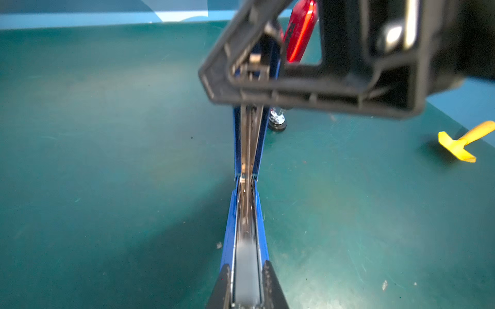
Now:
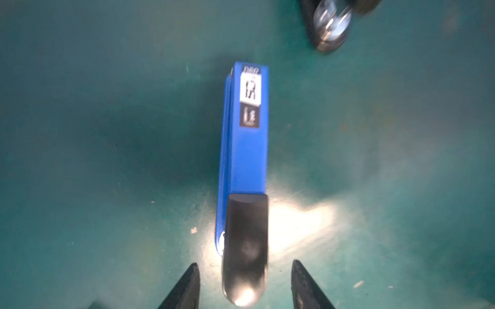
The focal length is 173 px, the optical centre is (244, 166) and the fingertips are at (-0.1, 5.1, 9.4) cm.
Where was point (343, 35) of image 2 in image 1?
[284, 122]
